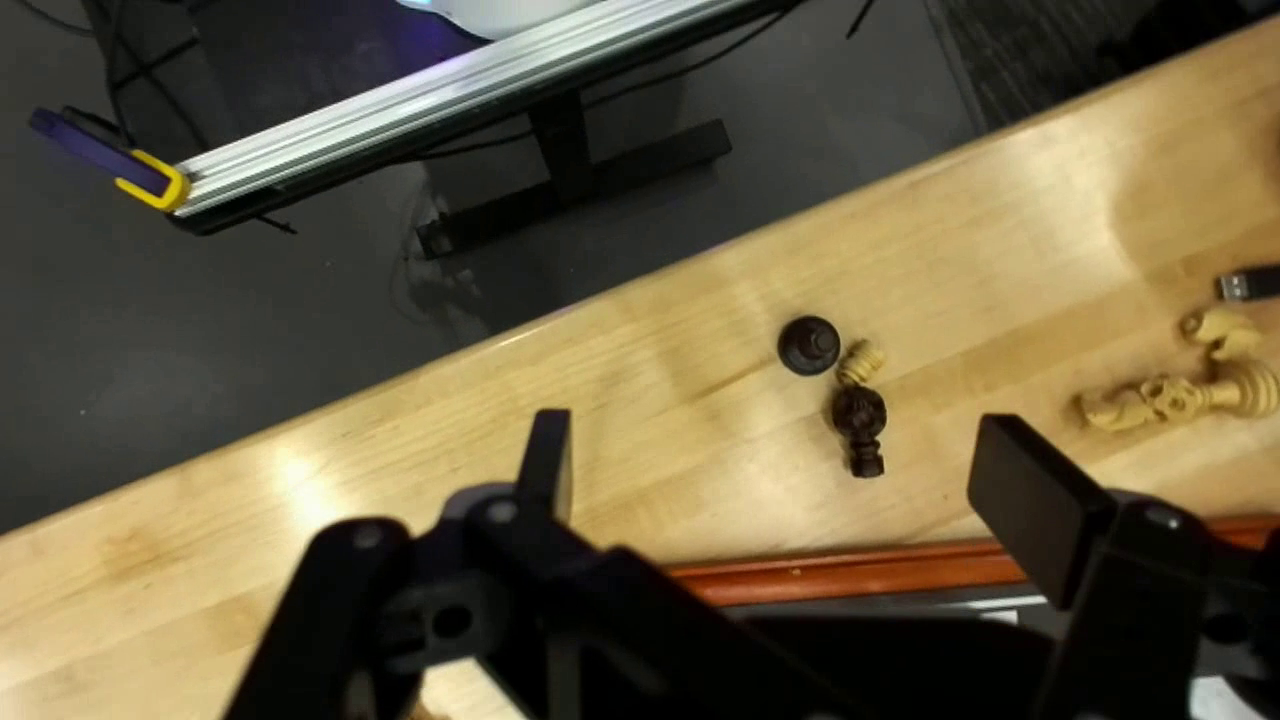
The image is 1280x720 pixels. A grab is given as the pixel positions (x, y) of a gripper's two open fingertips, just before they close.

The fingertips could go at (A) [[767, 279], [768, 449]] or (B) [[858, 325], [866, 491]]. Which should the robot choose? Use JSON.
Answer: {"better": "B", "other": "slips"}

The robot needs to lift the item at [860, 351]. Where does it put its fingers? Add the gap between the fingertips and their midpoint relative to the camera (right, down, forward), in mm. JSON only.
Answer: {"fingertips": [[832, 487], [866, 325]], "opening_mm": 84, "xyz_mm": [106, 24, 375]}

